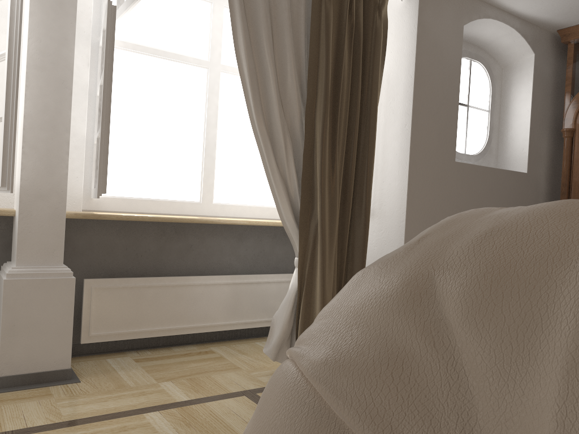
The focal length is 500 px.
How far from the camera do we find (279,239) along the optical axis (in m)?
3.52

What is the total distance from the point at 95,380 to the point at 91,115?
147 centimetres

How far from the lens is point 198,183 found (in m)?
3.33

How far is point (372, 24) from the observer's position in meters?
2.87

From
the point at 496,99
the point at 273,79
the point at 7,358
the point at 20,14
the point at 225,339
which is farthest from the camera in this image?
the point at 496,99

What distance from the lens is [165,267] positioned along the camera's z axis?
3.06m

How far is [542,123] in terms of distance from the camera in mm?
3685

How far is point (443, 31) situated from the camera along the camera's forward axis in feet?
9.98

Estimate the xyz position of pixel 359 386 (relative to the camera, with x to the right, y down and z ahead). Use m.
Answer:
(0.05, 0.13, 0.37)

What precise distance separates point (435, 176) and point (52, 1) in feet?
7.38

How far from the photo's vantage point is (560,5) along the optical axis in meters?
3.24

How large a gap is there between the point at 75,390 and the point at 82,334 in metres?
0.48

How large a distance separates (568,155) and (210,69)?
2.58m

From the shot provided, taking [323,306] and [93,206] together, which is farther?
[93,206]

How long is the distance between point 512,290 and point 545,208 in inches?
5.4

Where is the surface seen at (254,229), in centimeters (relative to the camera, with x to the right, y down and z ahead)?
(-24, 8, 340)

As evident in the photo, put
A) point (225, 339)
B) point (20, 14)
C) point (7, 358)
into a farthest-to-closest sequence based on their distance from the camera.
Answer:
point (225, 339)
point (7, 358)
point (20, 14)

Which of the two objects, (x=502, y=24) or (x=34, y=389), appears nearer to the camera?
(x=34, y=389)

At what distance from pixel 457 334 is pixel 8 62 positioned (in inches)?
89.4

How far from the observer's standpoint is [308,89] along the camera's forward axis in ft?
8.66

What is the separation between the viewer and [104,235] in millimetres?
2856

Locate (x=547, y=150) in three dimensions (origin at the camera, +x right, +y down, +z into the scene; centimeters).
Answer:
(192, -49, 373)

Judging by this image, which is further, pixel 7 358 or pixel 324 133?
pixel 324 133
